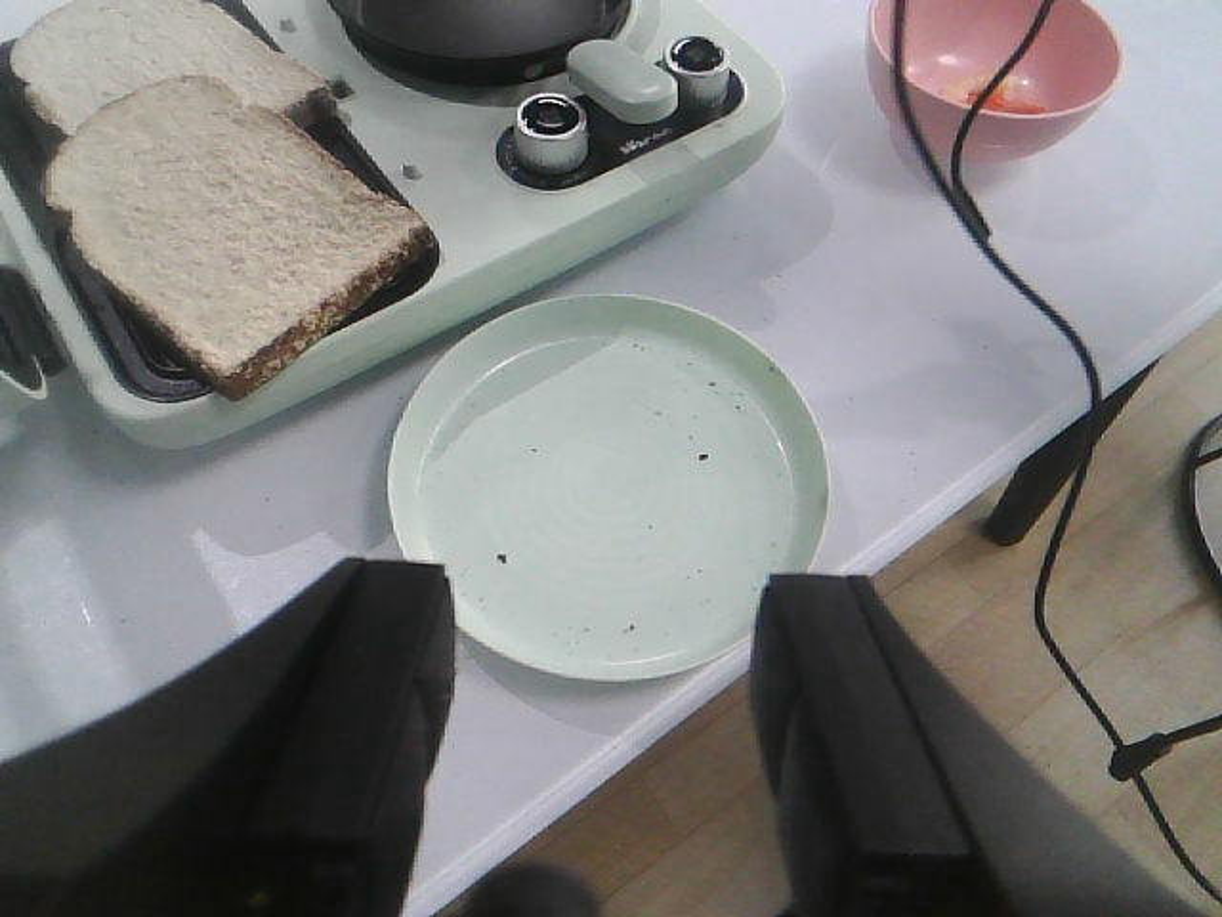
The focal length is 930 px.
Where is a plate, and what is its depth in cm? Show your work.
Position in the image: (608, 467)
Opposite edges: (488, 325), (732, 645)
Span in pixels = sqrt((732 - 488)^2 + (645 - 325)^2) = 402 px
True span: about 17.9 cm
Depth = focal length * true span / span in pixels = 930 * 17.9 / 402 = 41.4 cm
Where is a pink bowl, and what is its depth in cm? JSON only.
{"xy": [957, 39], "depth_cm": 55.5}
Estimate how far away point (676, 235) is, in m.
0.50
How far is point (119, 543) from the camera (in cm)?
39.0
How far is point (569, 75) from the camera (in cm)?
42.7
